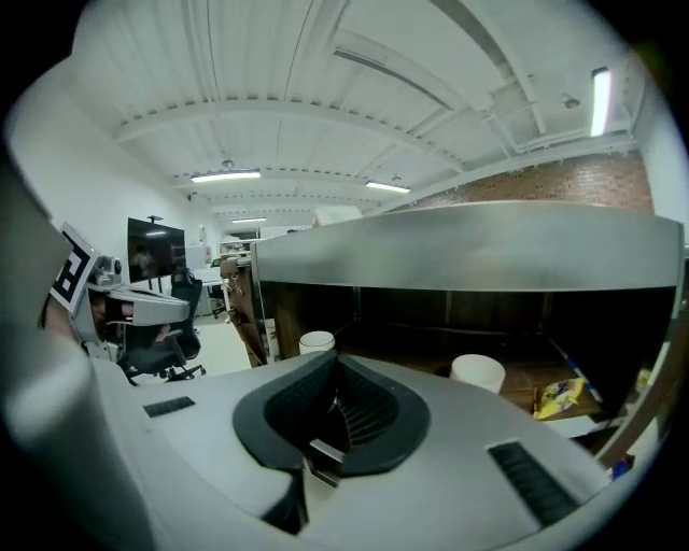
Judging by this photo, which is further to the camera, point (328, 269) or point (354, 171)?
point (354, 171)

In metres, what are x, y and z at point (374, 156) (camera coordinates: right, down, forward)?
(0.607, -2.218, 2.619)

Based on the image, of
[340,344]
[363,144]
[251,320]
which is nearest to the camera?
[251,320]

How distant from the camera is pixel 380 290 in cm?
64.2

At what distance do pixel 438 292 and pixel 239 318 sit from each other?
67.6 centimetres

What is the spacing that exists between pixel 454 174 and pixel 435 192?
23.80 inches

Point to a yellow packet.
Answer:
[559,399]

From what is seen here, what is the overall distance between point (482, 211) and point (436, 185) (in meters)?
4.341

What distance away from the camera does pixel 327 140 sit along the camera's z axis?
2.118 m

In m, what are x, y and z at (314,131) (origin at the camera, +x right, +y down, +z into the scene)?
(-0.385, -2.073, 1.887)

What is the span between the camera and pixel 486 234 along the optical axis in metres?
0.112

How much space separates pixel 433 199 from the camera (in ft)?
11.204

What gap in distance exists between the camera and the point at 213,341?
71.15 inches

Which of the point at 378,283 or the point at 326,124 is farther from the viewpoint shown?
the point at 326,124

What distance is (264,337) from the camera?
1.111 ft

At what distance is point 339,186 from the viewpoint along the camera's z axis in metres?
3.873

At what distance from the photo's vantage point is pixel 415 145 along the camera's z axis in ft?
6.728

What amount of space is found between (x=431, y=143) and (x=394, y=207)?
2.285m
